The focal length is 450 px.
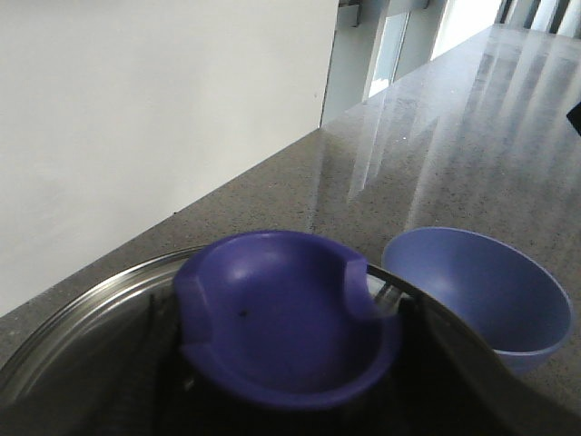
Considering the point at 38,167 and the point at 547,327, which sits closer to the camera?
the point at 38,167

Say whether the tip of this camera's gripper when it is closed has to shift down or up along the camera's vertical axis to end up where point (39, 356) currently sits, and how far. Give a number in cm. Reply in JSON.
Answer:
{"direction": "down", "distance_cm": 1.9}

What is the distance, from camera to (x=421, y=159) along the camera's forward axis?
0.710 metres

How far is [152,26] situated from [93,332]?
310 millimetres

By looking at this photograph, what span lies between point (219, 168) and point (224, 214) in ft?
0.259

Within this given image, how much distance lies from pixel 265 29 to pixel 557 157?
552mm

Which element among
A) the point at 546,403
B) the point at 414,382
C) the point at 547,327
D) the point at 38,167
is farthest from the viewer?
the point at 547,327

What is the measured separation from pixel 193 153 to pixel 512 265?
13.68 inches

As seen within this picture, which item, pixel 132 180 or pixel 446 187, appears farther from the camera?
pixel 446 187

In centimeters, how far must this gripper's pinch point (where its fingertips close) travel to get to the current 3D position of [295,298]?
1.4

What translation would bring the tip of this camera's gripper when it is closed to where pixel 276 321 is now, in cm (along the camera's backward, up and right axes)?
(-0.7, 0.0, -0.4)

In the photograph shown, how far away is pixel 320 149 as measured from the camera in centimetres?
70.0

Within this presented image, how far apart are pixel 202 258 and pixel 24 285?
1.049 ft

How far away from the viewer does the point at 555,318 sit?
38.0cm

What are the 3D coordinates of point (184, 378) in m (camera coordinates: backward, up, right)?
(-0.117, -0.046, -0.027)

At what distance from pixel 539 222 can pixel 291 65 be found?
390 millimetres

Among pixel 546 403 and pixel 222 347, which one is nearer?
pixel 546 403

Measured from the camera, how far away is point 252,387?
3.88 inches

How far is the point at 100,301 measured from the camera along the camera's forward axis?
0.174 metres

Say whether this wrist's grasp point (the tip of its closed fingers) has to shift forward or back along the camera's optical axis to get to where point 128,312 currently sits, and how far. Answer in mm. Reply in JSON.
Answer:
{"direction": "forward", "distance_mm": 62}

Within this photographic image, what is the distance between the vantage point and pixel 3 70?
0.301m

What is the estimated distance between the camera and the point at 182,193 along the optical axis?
20.44 inches

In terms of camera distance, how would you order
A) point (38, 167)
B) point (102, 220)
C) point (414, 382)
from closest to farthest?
point (414, 382), point (38, 167), point (102, 220)

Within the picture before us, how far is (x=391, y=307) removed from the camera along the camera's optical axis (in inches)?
7.45

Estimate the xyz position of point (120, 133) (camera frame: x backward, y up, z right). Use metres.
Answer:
(-0.406, 0.060, -0.154)

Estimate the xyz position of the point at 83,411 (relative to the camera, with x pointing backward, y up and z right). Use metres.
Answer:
(-0.064, -0.030, -0.029)

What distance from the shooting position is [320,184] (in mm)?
604
